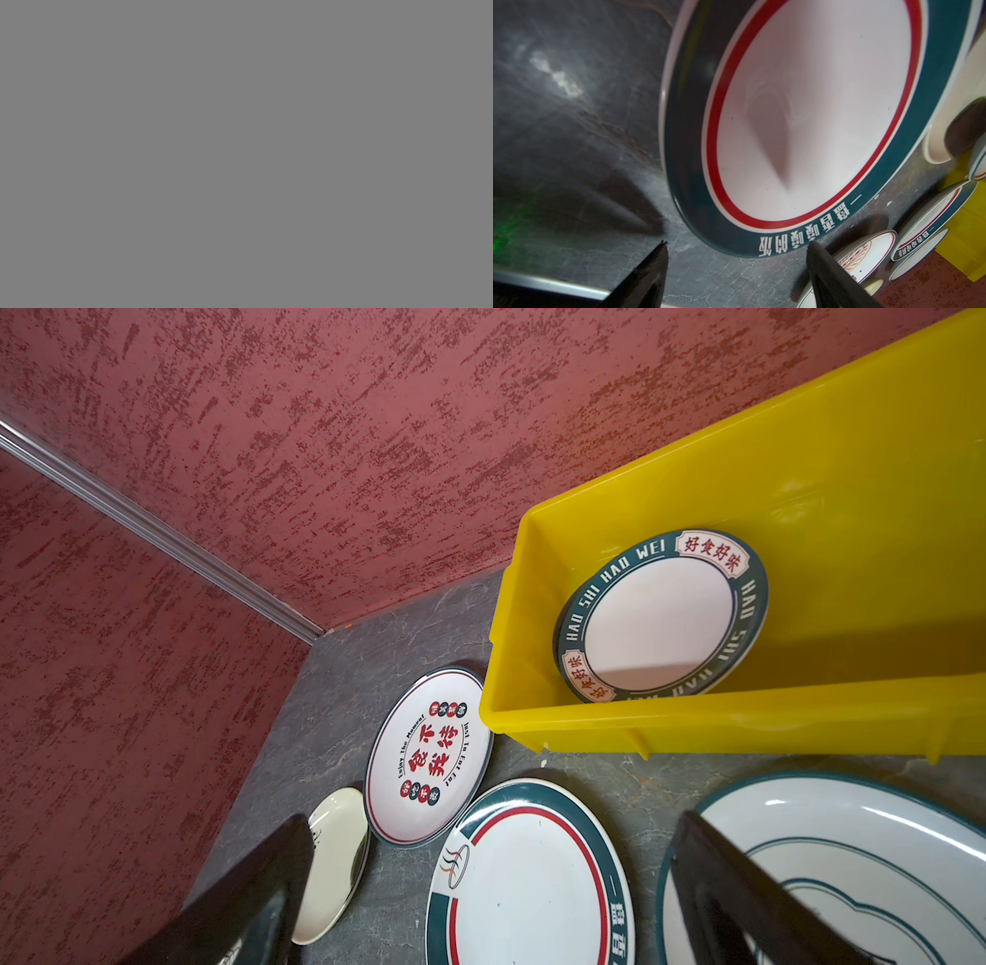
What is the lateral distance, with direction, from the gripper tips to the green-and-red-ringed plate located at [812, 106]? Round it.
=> right 4 centimeters
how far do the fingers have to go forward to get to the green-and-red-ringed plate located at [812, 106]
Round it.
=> 3 centimeters
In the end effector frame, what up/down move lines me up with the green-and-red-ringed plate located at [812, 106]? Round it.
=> up 7 centimeters
